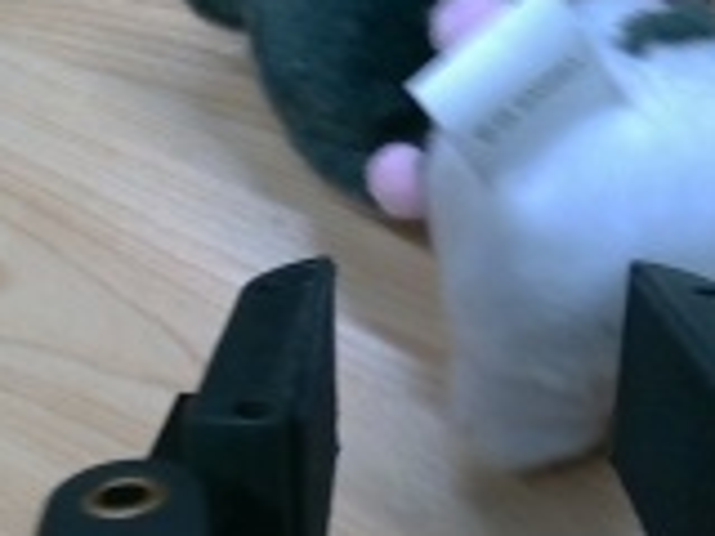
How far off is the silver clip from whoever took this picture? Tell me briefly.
I can't spot any silver clip.

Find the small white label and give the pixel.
507,55

